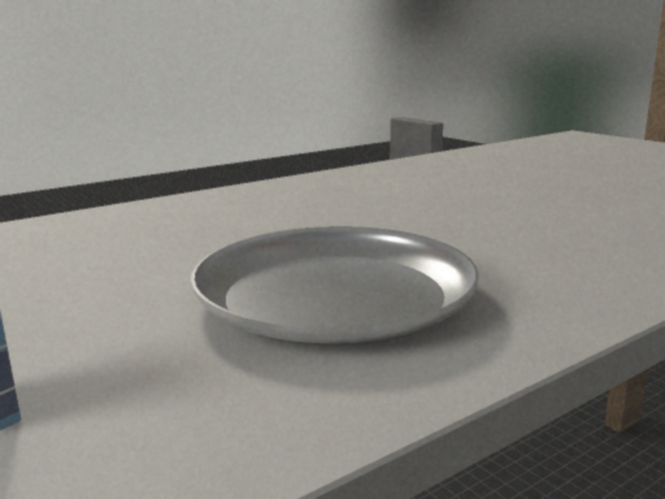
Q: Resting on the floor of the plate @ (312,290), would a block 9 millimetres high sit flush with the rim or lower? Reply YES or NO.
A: YES.
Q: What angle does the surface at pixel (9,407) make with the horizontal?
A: 90 degrees.
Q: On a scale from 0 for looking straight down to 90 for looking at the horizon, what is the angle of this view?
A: 71 degrees.
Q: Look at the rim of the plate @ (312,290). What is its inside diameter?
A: 190 millimetres.
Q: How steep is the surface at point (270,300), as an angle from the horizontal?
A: 0 degrees.
